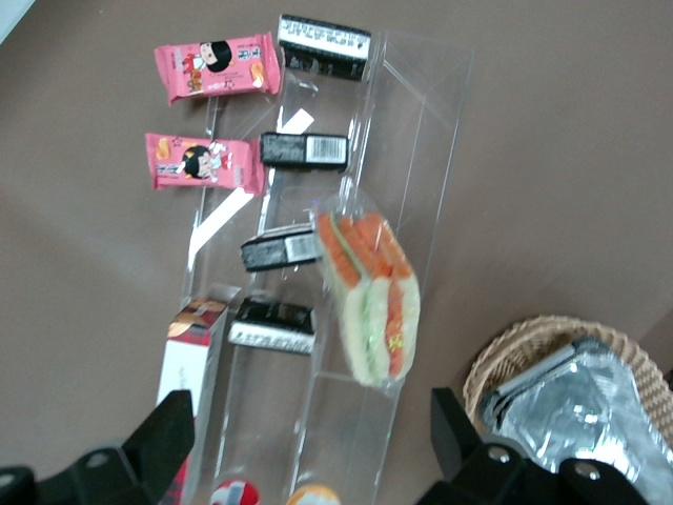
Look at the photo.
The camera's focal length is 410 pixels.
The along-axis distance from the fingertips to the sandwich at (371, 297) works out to 9 centimeters.
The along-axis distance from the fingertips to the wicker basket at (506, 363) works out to 31 centimeters.
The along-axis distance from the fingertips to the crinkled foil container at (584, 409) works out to 29 centimeters.
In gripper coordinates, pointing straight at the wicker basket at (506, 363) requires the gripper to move down.
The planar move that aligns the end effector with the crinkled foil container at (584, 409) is 29 centimeters right and 17 centimeters down.
